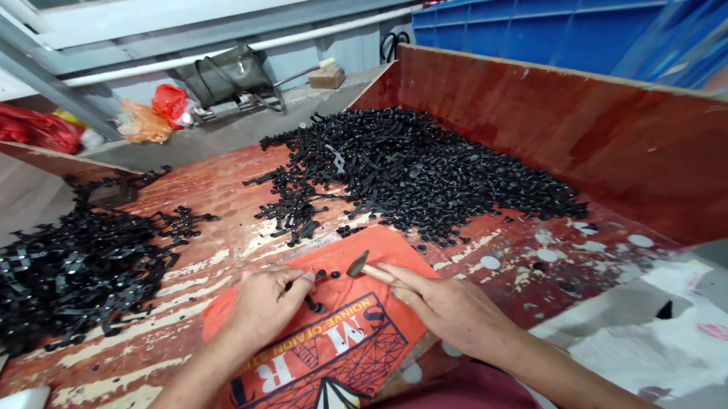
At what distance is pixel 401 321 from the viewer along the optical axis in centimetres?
28.5

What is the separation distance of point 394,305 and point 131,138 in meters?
0.814

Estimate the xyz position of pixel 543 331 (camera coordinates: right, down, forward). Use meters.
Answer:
(0.416, 0.397, 0.519)

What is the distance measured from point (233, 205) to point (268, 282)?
348 mm

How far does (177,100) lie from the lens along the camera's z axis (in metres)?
0.489

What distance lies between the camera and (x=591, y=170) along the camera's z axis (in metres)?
0.406

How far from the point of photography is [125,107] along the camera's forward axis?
0.447 m

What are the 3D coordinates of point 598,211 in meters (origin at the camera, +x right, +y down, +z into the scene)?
(0.419, 0.017, 0.413)

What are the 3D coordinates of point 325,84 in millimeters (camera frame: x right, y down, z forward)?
(-119, -475, 623)

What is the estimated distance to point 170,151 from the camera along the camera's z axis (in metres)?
0.581

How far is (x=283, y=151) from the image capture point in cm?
61.7

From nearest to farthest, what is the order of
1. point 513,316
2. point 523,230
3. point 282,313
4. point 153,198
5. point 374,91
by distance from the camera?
1. point 282,313
2. point 513,316
3. point 523,230
4. point 153,198
5. point 374,91

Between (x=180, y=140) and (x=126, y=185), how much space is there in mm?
222

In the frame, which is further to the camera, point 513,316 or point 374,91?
point 374,91

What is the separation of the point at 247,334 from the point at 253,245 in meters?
0.244

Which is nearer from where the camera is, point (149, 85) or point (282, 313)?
point (282, 313)

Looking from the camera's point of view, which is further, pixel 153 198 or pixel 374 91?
pixel 374 91

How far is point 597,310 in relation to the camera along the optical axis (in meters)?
0.555

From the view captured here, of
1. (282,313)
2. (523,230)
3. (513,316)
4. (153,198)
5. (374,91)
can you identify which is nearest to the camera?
(282,313)

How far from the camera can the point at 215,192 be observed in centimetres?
51.7

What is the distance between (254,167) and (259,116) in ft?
0.693

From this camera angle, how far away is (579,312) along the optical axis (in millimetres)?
553

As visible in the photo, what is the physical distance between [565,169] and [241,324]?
24.00 inches
